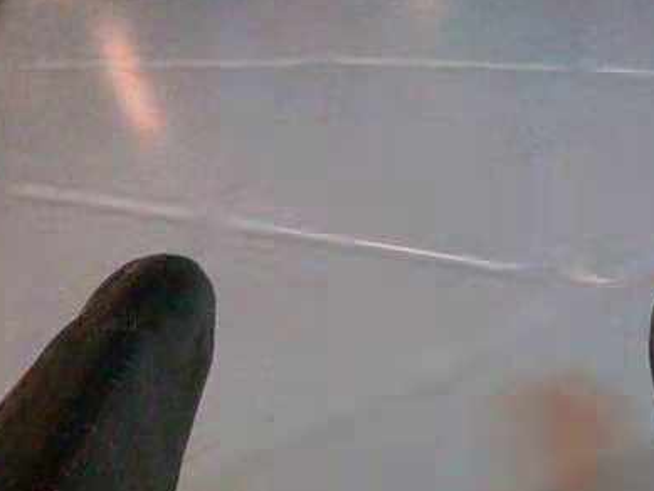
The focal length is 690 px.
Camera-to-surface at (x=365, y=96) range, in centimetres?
The distance from the camera to the surface at (x=365, y=96) is 25.5 cm.

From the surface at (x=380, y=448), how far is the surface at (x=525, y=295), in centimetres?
The real-world distance between the surface at (x=380, y=448) and the surface at (x=525, y=295) is approximately 5.1 cm.

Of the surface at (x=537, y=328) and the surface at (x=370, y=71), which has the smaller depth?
Depth-wise, of the surface at (x=537, y=328) and the surface at (x=370, y=71), the nearer is the surface at (x=537, y=328).

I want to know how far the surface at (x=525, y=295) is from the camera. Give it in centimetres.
Looking through the camera, the surface at (x=525, y=295) is about 15.6 cm away.

